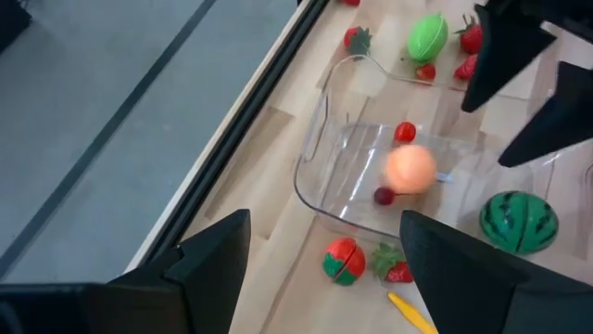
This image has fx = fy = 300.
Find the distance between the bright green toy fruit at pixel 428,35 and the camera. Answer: approximately 38.8 cm
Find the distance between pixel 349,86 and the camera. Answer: approximately 41.8 cm
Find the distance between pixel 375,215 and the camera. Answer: approximately 34.5 cm
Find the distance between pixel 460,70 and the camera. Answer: approximately 39.6 cm
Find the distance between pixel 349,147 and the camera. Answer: approximately 38.2 cm
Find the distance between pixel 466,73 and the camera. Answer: approximately 39.0 cm
